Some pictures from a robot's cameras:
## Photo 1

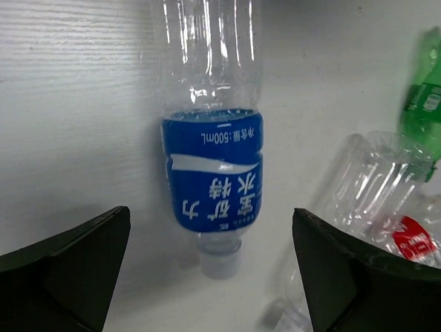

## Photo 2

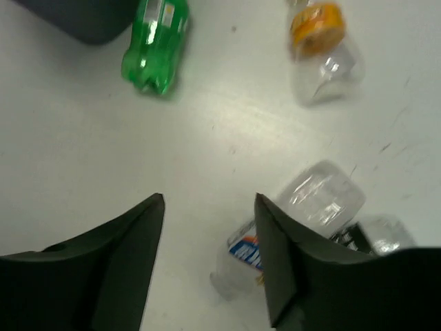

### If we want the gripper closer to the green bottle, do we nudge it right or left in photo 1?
Right

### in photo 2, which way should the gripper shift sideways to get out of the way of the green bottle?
Right

